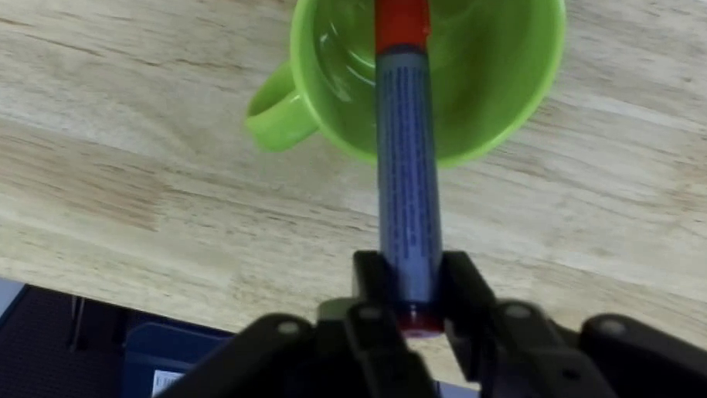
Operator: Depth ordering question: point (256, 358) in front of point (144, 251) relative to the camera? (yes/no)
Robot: Yes
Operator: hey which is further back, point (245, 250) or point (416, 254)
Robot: Point (245, 250)
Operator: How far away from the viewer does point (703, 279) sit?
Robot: 35.6 centimeters
